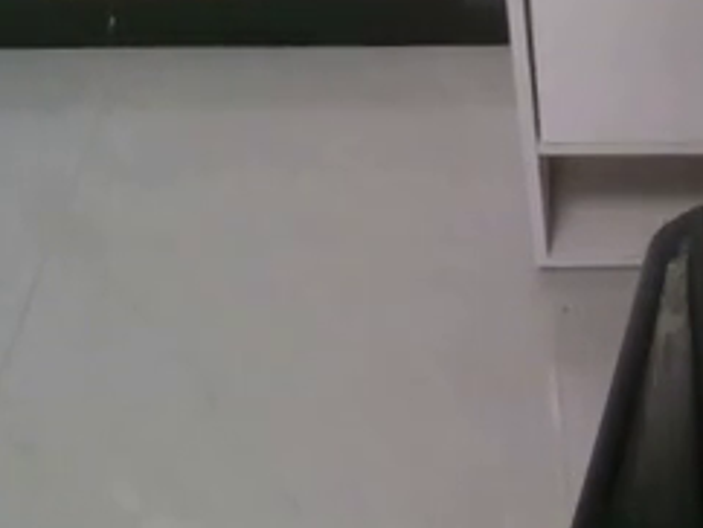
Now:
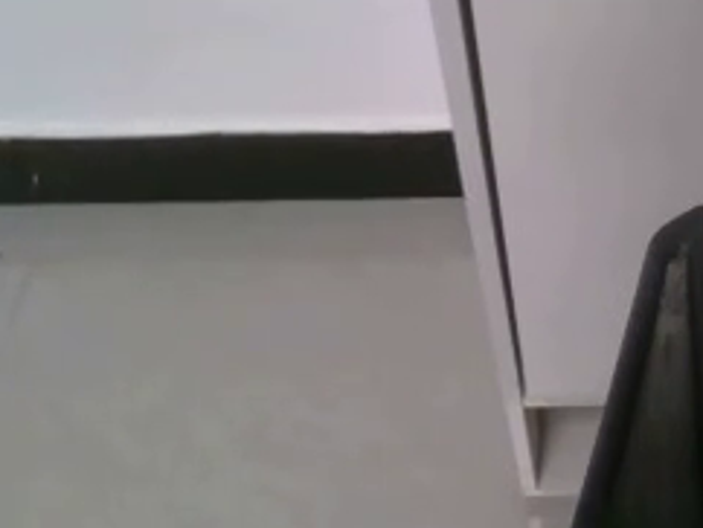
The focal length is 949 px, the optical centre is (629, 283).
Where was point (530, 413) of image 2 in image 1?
[544, 164]
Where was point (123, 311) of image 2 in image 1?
[193, 129]
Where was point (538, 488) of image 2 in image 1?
[550, 257]
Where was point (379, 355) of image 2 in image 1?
[415, 160]
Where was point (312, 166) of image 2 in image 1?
[353, 9]
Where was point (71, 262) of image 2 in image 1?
[145, 91]
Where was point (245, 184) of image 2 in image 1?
[295, 26]
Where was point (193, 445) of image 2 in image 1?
[259, 229]
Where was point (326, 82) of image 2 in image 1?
out of view
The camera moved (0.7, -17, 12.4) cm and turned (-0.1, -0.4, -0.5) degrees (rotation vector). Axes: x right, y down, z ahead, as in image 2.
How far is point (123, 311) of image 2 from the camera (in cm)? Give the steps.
Same point in image 1: (193, 129)
Lens distortion: small
Corrected for the turn = (193, 129) rotated by (0.1, 0.4, 0.5) degrees = (202, 124)
Parallax in y = 124 - 311 = -187 px
Pixels from centre = 124 - 283 = -159 px
Depth = (focal length * move down - pixels from centre * move ahead) / parallax = (949 * (-17) - (-159) * 12.4) / (-187) = (-16133 - (-1971.6)) / (-187) = -14161.4 / (-187) = 75.7 cm
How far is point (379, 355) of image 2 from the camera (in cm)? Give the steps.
Same point in image 1: (415, 160)
Lens distortion: small
Corrected for the turn = (415, 160) rotated by (0.1, 0.4, 0.5) degrees = (423, 157)
Parallax in y = 157 - 355 = -198 px
Pixels from centre = 157 - 283 = -126 px
Depth = (focal length * move down - pixels from centre * move ahead) / parallax = (949 * (-17) - (-126) * 12.4) / (-198) = (-16133 - (-1562.4)) / (-198) = -14570.6 / (-198) = 73.6 cm
